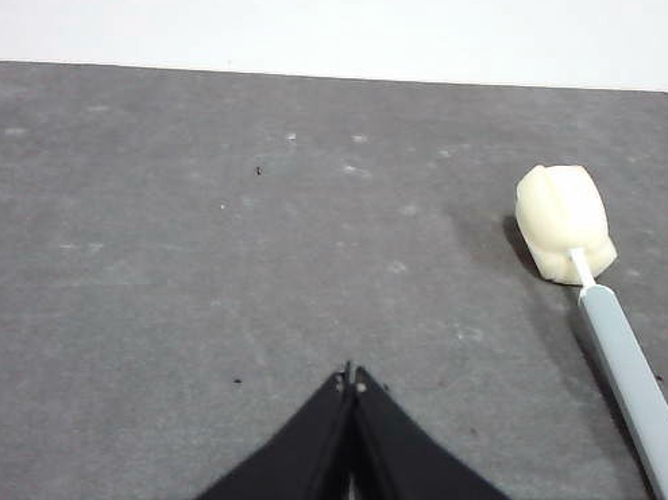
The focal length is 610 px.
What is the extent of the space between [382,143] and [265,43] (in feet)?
0.76

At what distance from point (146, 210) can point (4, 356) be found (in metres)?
0.15

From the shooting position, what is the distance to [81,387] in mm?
283

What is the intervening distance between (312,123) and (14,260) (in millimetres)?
312

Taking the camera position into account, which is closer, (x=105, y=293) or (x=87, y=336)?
(x=87, y=336)

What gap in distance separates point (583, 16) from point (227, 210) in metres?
0.52

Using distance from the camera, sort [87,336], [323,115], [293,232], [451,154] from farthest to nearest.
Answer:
1. [323,115]
2. [451,154]
3. [293,232]
4. [87,336]

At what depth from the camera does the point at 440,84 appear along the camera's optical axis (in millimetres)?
734

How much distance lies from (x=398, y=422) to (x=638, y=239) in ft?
1.32

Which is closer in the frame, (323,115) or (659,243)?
(659,243)

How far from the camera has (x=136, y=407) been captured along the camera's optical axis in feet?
0.90

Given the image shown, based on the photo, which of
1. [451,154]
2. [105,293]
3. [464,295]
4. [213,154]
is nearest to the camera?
[105,293]

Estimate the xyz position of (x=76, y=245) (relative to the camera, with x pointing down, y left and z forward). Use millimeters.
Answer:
(-2, 159, 384)

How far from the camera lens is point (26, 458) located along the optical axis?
24.9 centimetres

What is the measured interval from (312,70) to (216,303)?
45.2cm

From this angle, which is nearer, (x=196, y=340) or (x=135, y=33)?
(x=196, y=340)

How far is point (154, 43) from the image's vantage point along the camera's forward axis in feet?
2.29

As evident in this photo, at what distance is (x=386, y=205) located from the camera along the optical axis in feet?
1.51

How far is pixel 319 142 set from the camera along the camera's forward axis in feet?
1.83

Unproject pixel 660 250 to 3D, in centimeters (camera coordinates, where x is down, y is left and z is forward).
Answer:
(0.0, -23.2, 43.1)

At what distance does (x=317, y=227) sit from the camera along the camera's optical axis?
0.43 meters

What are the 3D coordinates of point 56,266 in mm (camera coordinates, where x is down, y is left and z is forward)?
(10, 162, 364)

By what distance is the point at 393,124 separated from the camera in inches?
23.94
